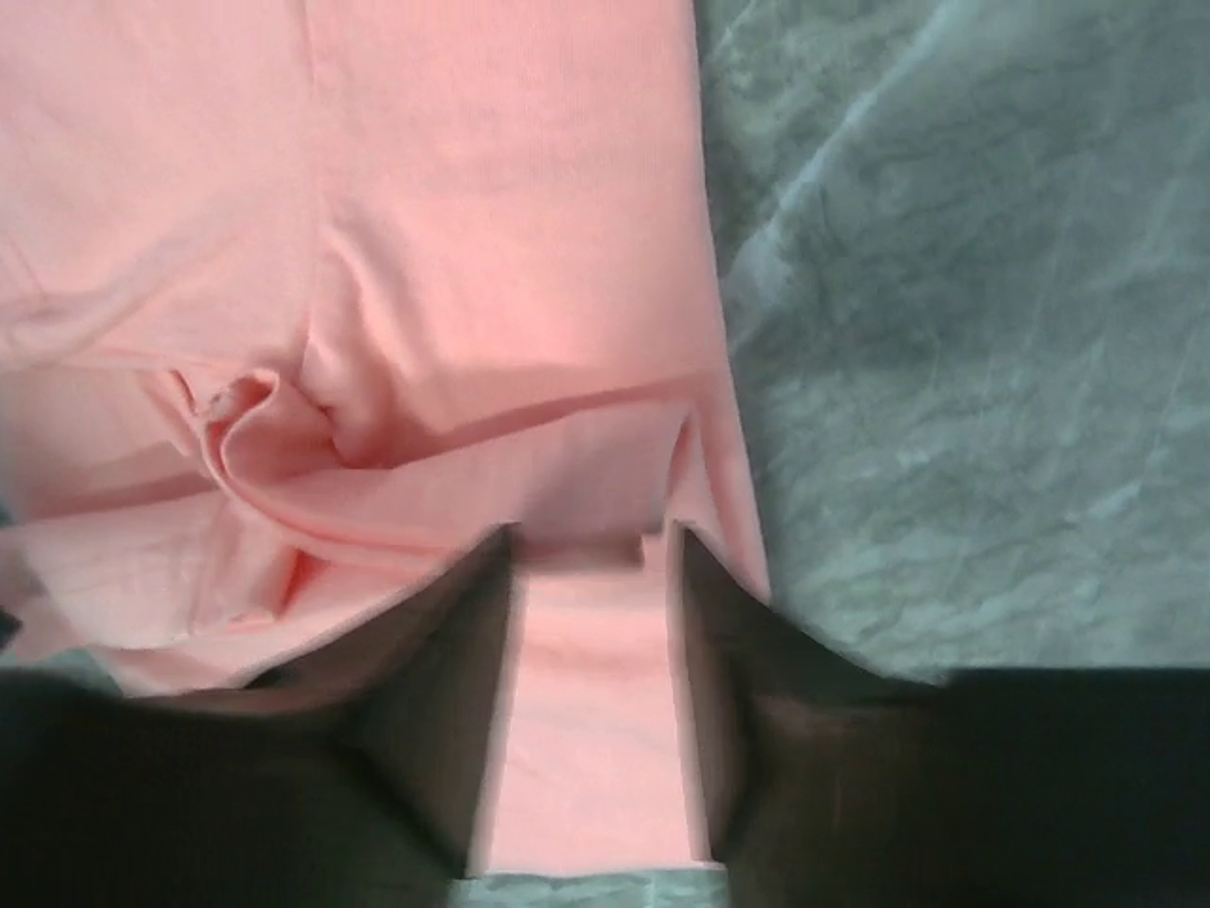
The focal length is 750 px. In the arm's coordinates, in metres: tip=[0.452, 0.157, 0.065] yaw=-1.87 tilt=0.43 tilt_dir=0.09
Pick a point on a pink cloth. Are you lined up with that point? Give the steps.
Pink cloth: at (360, 294)
Spot straight below the gripper: (599, 525)
Gap right in the picture ≈ -0.060 m
Gap up in the picture ≈ 0.039 m
Picture right, in the arm's axes = (cos(yaw), sin(yaw)) = (cos(-1.87), sin(-1.87)) = (-0.295, -0.956)
Picture up, in the arm's axes = (-sin(yaw), cos(yaw)) = (0.956, -0.295)
Move = gap right × picture right + gap up × picture up = -0.060 × (-0.295, -0.956) + 0.039 × (0.956, -0.295) = (0.055, 0.046) m
Target = tip + move = (0.452, 0.157) + (0.055, 0.046) = (0.507, 0.203) m
Distance to move = √(0.055² + 0.046²) = 0.072 m
Lined up (within 0.02 m)? 0.072 ≥ 0.02, so no
